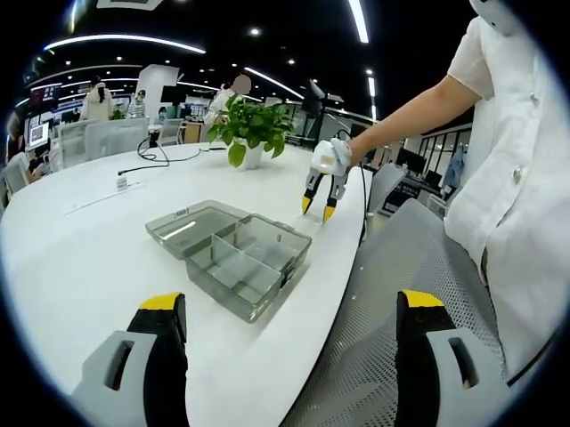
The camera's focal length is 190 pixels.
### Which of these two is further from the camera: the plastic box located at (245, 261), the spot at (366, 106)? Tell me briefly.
That's the spot at (366, 106).

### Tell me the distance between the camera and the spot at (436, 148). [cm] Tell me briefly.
It's 411.9 cm away.

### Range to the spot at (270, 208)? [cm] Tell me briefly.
48.3 cm or so.

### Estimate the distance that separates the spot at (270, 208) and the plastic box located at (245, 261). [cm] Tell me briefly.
Looks like 26.0 cm.

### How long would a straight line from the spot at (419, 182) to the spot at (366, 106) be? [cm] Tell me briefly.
Best guess: 368.3 cm.

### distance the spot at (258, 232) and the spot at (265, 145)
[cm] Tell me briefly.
About 59.5 cm.

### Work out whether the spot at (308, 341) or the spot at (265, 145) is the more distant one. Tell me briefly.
The spot at (265, 145).

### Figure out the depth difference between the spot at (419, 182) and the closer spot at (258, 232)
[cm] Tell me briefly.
It's 211.6 cm deeper.

